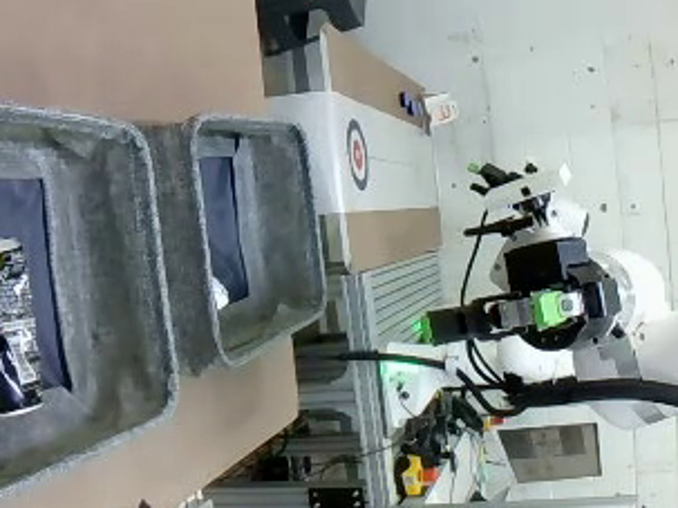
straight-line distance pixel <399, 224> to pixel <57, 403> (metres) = 1.83
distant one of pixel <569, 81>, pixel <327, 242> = pixel <569, 81>
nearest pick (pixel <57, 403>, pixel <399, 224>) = pixel <57, 403>
